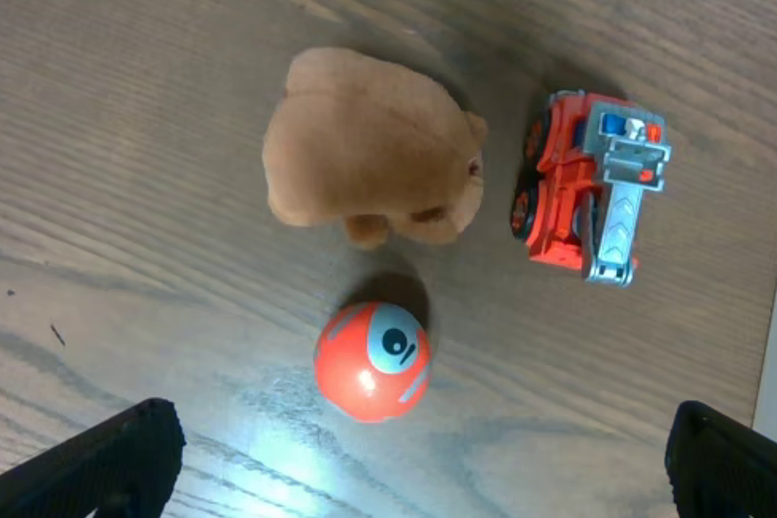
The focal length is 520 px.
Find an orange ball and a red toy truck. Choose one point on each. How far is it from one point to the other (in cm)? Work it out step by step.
Orange ball: pixel (374, 361), depth ~ 23.4 cm
Red toy truck: pixel (588, 181), depth ~ 24.2 cm
Offset across the image ~ 12.9 cm
Depth offset = 24.2 - 23.4 = 0.8 cm
Distance = sqrt(offset across the image**2 + depth offset**2) = sqrt(12.9**2 + 0.8**2) = 12.9 cm
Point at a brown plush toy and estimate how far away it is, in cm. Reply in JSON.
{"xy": [366, 159], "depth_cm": 21.5}
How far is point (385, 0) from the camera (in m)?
0.312
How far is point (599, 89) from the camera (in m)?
0.316
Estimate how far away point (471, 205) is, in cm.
25.4
